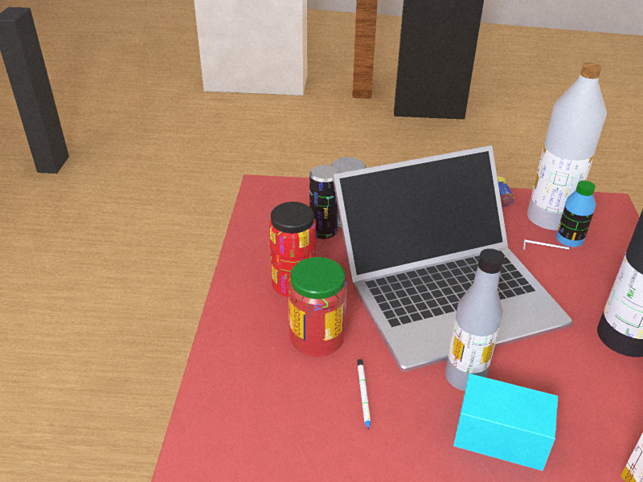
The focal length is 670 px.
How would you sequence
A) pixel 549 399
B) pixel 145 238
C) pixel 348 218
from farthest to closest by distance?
pixel 145 238 > pixel 348 218 > pixel 549 399

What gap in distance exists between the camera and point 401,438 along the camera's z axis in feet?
2.971

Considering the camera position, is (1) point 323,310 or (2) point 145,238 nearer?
(1) point 323,310

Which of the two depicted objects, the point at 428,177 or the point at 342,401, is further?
the point at 428,177

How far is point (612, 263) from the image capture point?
47.07 inches

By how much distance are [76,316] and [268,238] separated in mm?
1149

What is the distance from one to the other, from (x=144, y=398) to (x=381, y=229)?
3.482 feet

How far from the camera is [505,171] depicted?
2.829 metres

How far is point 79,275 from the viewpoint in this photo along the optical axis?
2.287 meters

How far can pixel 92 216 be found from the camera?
2.549m

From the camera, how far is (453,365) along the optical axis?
3.131 ft

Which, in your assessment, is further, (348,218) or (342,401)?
(348,218)

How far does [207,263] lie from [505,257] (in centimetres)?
136.7

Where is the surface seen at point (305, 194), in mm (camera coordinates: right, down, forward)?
(-33, -95, 1356)

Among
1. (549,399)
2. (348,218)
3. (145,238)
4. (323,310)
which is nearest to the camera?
(549,399)

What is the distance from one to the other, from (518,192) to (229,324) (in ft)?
2.200

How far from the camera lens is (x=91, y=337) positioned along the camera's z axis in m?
2.062

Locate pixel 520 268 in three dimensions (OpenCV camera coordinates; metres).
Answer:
(0.347, 0.048, 1.164)

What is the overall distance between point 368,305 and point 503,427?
0.318m

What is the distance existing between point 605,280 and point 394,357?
426 millimetres

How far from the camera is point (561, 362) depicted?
1013mm

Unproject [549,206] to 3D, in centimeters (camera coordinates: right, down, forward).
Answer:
(42.4, -6.5, 124.4)

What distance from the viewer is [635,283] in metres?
0.954
